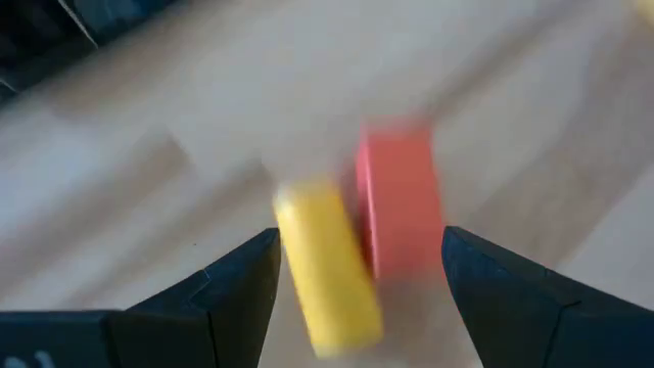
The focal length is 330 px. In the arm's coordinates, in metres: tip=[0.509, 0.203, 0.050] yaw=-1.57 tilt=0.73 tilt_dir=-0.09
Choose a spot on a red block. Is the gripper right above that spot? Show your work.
Red block: at (395, 170)
Spot straight below the gripper: (353, 255)
Gap right in the image ≈ 0.018 m
Gap up in the image ≈ 0.035 m
Image right, in the arm's axes = (cos(yaw), sin(yaw)) = (cos(-1.57), sin(-1.57)) = (0.001, -1.000)
Image up, in the arm's axes = (-sin(yaw), cos(yaw)) = (1.000, 0.001)
Move = gap right × image right + gap up × image up = 0.018 × (0.001, -1.000) + 0.035 × (1.000, 0.001) = (0.035, -0.018) m
Target = tip + move = (0.509, 0.203) + (0.035, -0.018) = (0.544, 0.185) m
Length of the move = √(0.035² + (-0.018)²) = 0.039 m
Lined up (within 0.02 m)? 0.039 ≥ 0.02, so no
